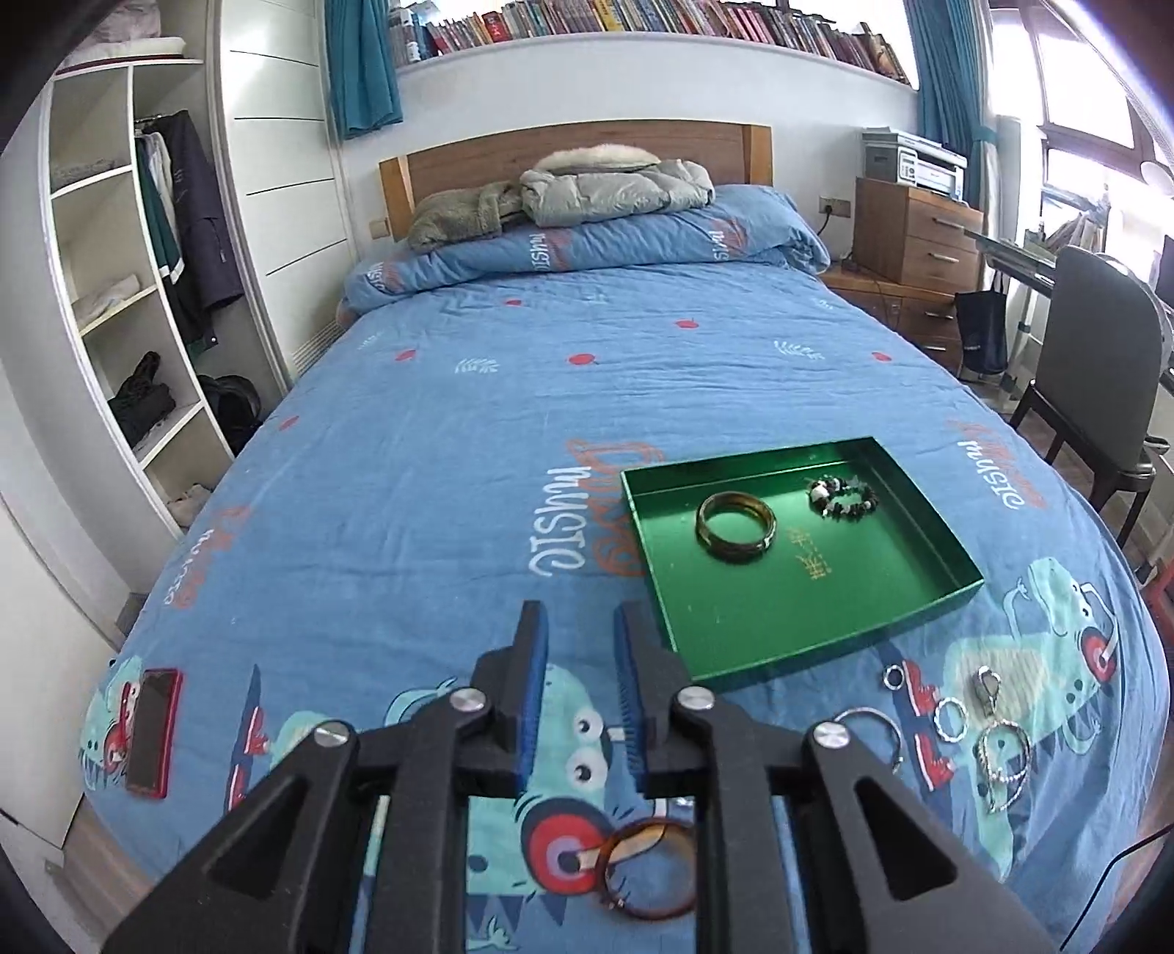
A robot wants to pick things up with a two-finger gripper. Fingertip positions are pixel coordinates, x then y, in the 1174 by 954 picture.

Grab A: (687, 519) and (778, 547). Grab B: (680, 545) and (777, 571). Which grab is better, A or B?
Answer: A

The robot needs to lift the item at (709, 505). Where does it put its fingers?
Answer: [[689, 515], [781, 534]]

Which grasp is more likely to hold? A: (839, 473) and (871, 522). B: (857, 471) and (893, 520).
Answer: A

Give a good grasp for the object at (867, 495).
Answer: [[826, 475], [857, 521]]

